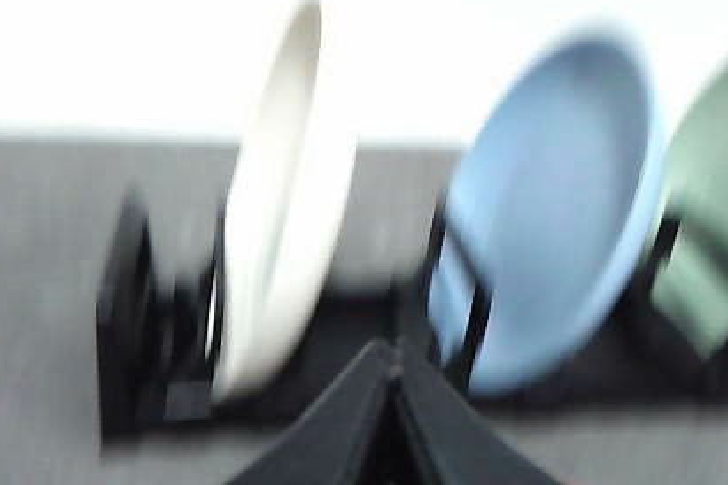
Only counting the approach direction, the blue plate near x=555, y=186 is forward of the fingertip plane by 13.3 in.
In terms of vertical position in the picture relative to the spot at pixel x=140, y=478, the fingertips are further up.
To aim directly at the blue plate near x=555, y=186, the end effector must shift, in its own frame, down.
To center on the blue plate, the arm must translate right.
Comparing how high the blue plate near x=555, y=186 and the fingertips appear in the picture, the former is higher.
